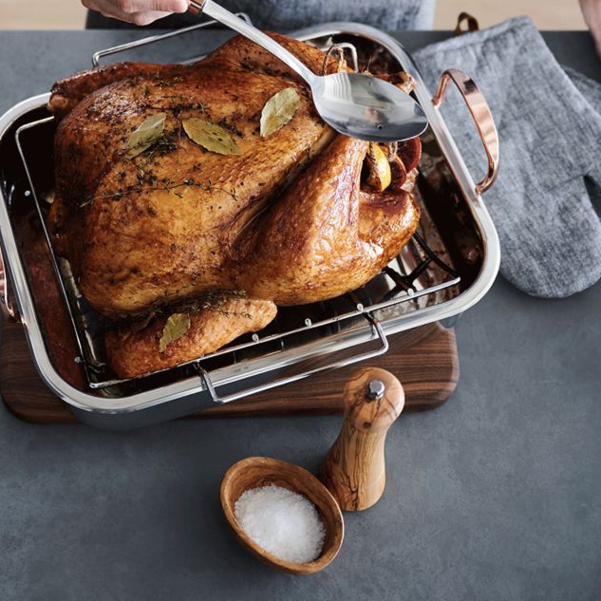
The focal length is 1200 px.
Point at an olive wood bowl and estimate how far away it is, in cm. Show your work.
Location: (290, 481)
Opposite edges: (232, 465), (338, 551)
Size in the image = √((338 - 232)² + (551 - 465)²) = 136 px
True size ≈ 10.6 cm
Distance = focal length × true size / size in the image = 1200 × 10.6 / 136 = 93.5 cm
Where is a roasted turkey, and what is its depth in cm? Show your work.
Location: (216, 199)
Opposite edges: (51, 208), (410, 188)
Size in the image = √((410 - 51)² + (208 - 188)²) = 360 px
True size ≈ 27.6 cm
Distance = focal length × true size / size in the image = 1200 × 27.6 / 360 = 92.0 cm
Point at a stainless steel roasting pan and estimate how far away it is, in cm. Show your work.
Location: (297, 329)
Opposite edges: (1, 303), (491, 223)
Size in the image = √((491 - 1)² + (303 - 223)²) = 496 px
True size ≈ 40.3 cm
Distance = focal length × true size / size in the image = 1200 × 40.3 / 496 = 97.5 cm
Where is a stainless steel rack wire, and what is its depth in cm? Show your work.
Location: (285, 327)
Opposite edges: (53, 270), (456, 285)
Size in the image = √((456 - 53)² + (285 - 270)²) = 403 px
True size ≈ 33.4 cm
Distance = focal length × true size / size in the image = 1200 × 33.4 / 403 = 99.5 cm
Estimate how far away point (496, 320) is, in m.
1.07
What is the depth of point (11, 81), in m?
1.18
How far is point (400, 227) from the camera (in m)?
0.93
